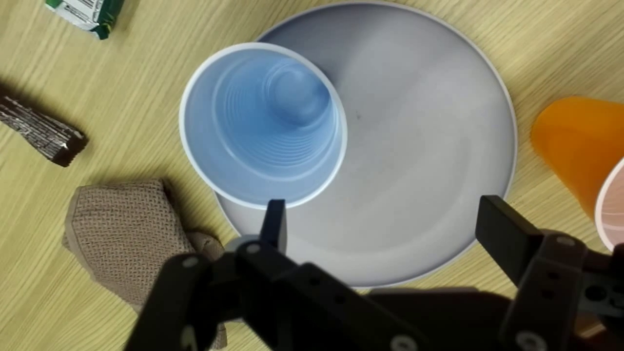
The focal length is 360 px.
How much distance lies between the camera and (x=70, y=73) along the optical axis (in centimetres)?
31.5

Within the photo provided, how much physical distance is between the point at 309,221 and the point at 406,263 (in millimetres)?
105

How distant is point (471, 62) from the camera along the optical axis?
0.273m

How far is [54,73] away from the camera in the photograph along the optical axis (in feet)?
1.037

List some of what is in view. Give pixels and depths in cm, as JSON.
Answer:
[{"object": "crumpled brown cloth", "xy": [127, 234], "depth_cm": 33.6}, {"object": "round grey plate", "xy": [414, 146], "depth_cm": 31.0}]

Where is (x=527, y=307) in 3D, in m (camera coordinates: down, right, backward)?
(0.030, 0.046, -0.078)

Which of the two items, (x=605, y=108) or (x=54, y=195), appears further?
(x=54, y=195)

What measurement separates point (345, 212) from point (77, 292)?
342 mm

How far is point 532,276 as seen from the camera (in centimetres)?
8.8

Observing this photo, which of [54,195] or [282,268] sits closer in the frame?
[282,268]

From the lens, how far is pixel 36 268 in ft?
1.365

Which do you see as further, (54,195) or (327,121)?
(54,195)

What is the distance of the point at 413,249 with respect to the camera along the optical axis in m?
0.348

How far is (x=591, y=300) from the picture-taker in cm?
11.2

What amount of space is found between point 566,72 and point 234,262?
0.296 metres

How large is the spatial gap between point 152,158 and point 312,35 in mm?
192

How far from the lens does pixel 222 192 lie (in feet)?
0.684

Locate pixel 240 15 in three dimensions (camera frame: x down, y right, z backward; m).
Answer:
(-0.124, -0.059, -0.282)
